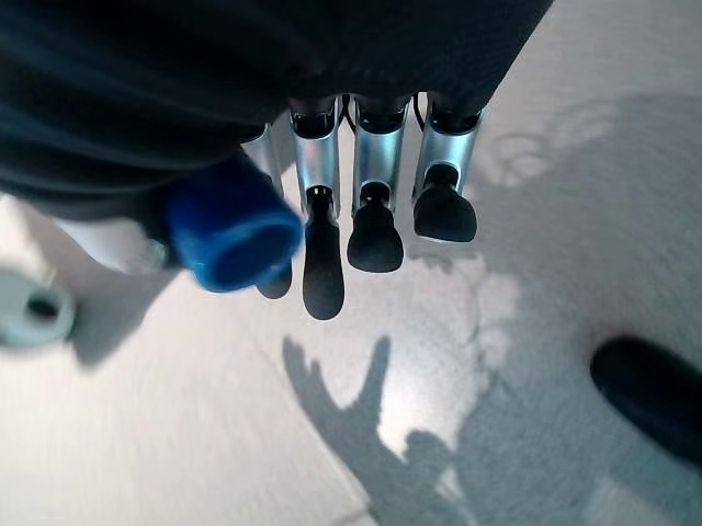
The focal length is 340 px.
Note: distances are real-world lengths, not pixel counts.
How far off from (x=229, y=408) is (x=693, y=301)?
0.505 meters

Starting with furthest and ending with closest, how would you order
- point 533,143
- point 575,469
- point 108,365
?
1. point 108,365
2. point 533,143
3. point 575,469

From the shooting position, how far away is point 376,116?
115 mm

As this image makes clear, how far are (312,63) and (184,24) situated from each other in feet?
0.078

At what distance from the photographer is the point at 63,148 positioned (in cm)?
7.3

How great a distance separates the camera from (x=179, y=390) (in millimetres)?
453

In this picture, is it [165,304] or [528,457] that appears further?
[165,304]

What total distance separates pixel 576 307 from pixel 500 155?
0.185 metres

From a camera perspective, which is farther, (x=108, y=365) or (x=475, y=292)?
(x=108, y=365)

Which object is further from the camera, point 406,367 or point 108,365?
point 108,365

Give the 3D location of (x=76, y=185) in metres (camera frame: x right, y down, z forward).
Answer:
(-0.060, -0.022, 0.081)

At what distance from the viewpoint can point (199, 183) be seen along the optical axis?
109 mm

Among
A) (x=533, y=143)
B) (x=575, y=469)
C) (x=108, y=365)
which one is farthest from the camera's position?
(x=108, y=365)

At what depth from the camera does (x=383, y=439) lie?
38.4 cm

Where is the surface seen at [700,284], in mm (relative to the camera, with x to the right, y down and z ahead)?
(351, 4, 329)

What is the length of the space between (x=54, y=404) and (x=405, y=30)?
24.41 inches

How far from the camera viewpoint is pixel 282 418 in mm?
416

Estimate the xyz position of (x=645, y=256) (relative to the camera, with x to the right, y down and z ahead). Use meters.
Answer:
(0.310, -0.023, 0.345)

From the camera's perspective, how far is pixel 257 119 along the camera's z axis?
85 millimetres

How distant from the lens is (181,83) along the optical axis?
0.225 feet

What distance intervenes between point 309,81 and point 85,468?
1.877 feet

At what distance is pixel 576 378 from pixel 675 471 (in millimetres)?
111

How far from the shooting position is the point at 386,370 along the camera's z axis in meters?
0.396
